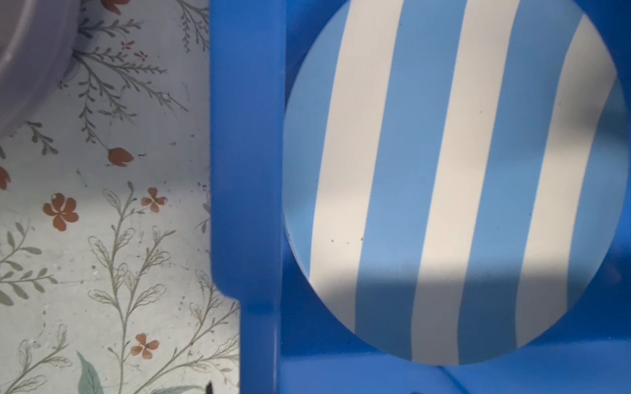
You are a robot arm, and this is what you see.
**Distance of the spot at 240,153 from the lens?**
93mm

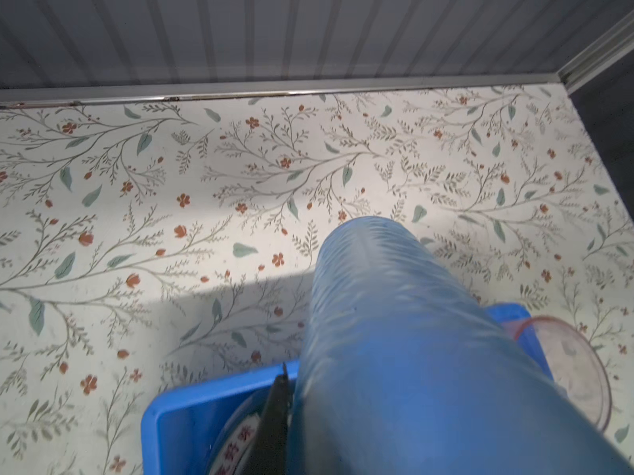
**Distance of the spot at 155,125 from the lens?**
348mm

